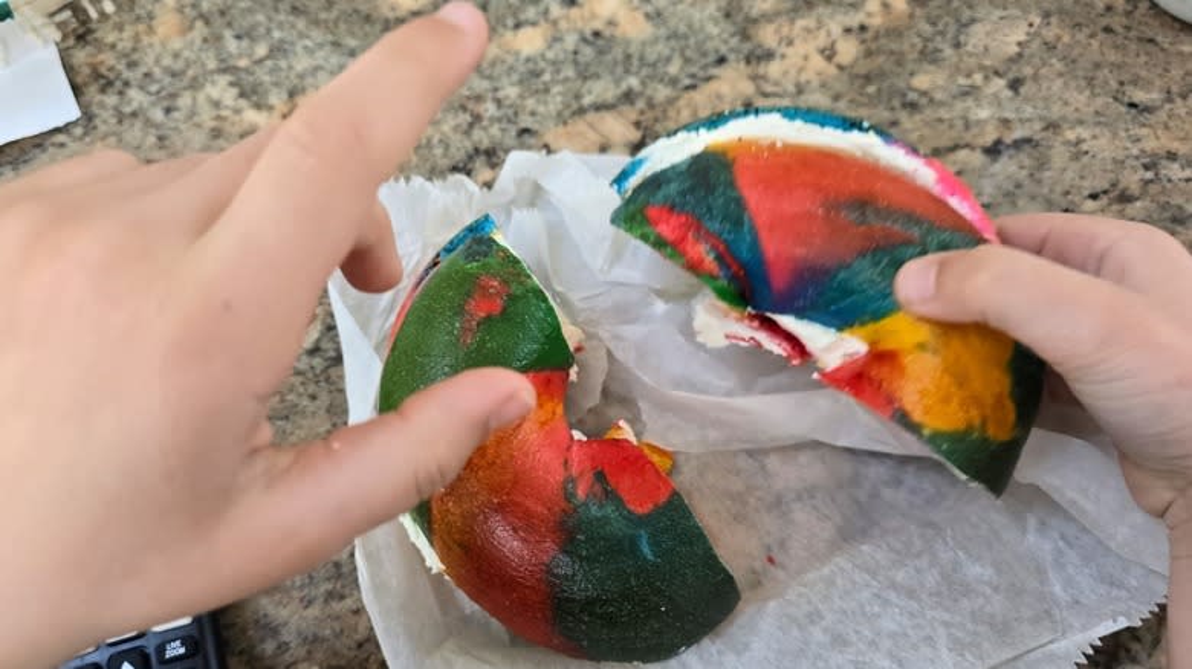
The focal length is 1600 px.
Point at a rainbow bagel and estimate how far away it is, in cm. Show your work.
Position in the image: (547, 480)
Edges: (428, 269), (651, 660)
Apparent span = √((651 - 428)² + (660 - 269)²) = 450 px
Physical span ≈ 10.5 cm
Distance = focal length × physical span / apparent span = 1600 × 10.5 / 450 = 37.3 cm
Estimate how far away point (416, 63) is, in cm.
28.9
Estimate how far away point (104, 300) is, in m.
0.274
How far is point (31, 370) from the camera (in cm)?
27.2
